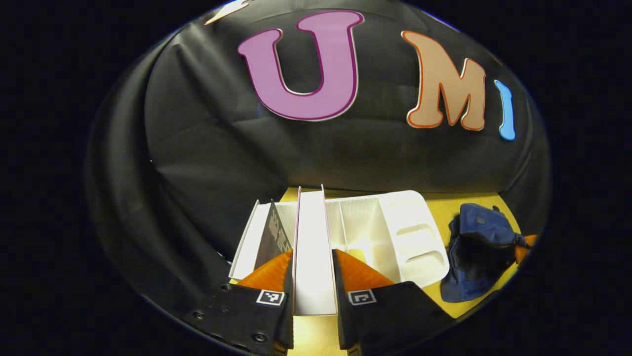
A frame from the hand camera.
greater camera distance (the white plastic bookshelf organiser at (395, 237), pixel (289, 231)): Pixel (289, 231)
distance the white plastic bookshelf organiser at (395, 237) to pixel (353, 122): 27.5 centimeters
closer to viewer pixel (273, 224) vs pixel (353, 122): Pixel (273, 224)
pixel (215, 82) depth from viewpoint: 25.2 centimeters
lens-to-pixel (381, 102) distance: 27.4 centimeters
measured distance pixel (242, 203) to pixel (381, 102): 52.7 centimeters
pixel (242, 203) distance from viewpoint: 49.5 centimeters
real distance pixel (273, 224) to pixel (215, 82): 39.4 centimeters
